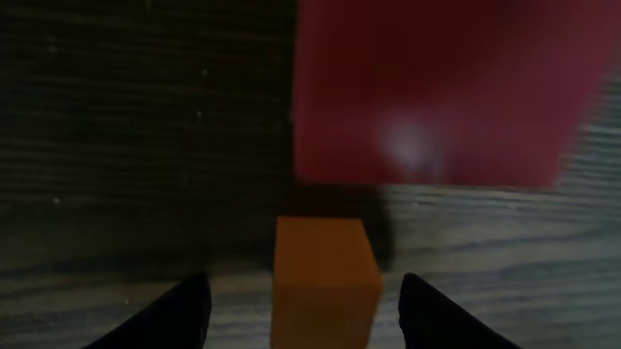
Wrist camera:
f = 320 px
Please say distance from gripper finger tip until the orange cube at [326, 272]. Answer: Estimated at 2.6 cm.
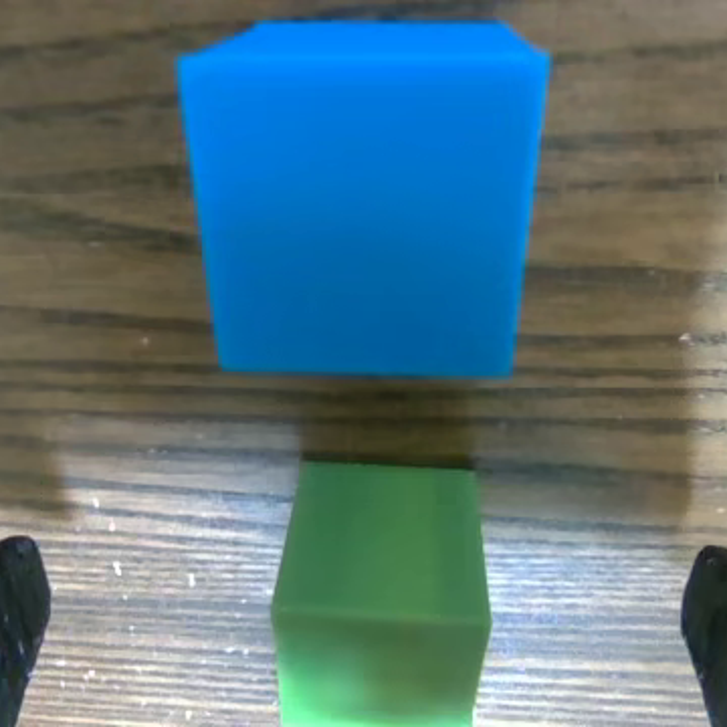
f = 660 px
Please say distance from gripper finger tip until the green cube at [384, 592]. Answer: Estimated at 2.1 cm.
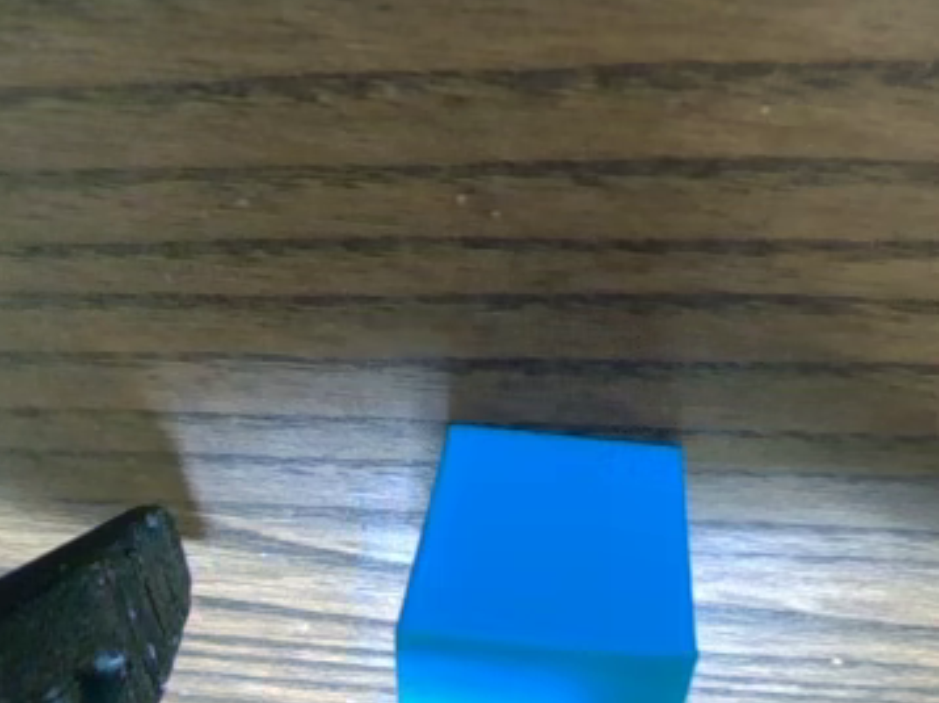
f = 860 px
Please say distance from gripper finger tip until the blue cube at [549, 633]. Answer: Estimated at 2.6 cm.
